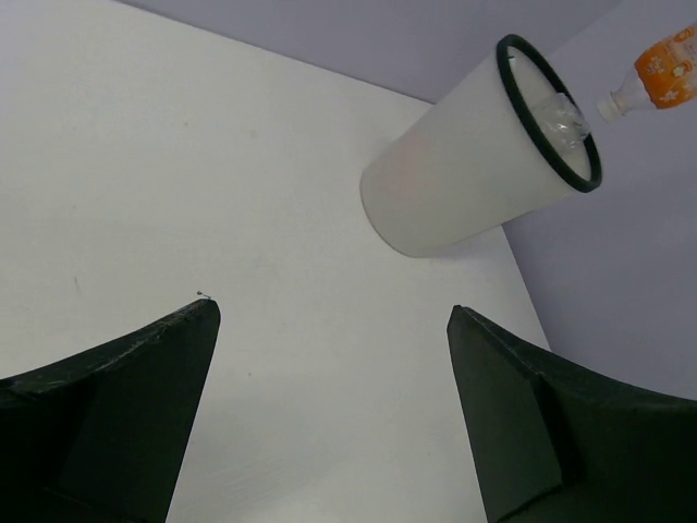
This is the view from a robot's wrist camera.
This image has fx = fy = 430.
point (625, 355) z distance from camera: 741mm
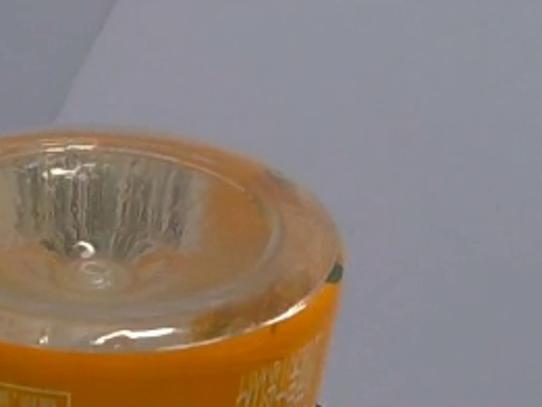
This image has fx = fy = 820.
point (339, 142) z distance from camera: 512mm
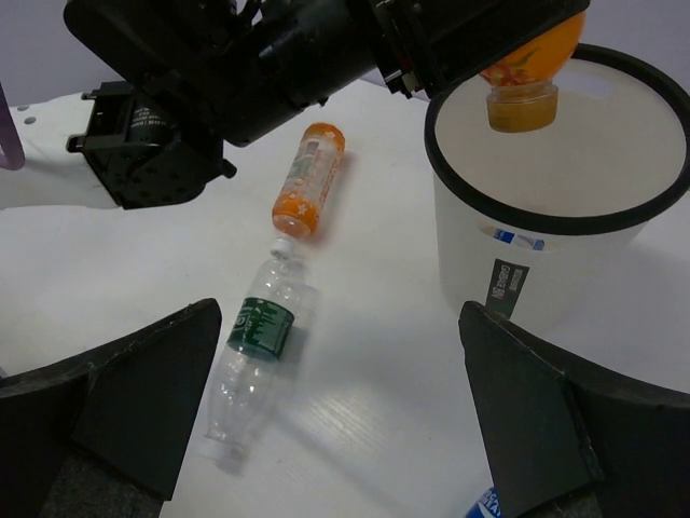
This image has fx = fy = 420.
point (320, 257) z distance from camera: 577mm
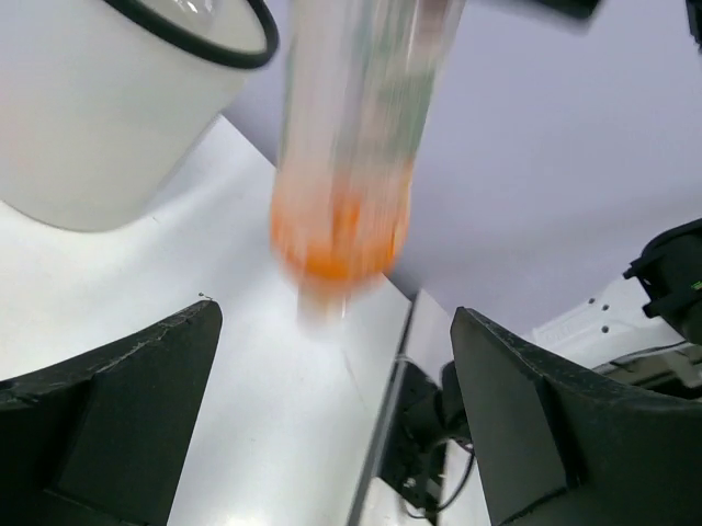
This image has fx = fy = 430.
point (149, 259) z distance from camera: 458mm
